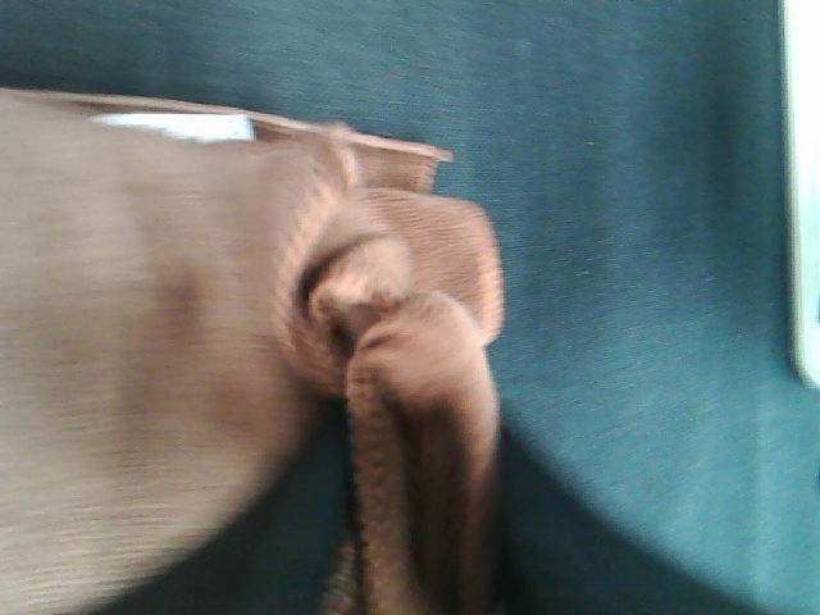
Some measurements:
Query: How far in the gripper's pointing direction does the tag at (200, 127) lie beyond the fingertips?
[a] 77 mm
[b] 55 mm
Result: [a] 77 mm
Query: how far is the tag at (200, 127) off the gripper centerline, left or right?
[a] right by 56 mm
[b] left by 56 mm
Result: [b] left by 56 mm
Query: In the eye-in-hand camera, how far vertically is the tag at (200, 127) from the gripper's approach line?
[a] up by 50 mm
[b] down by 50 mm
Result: [a] up by 50 mm
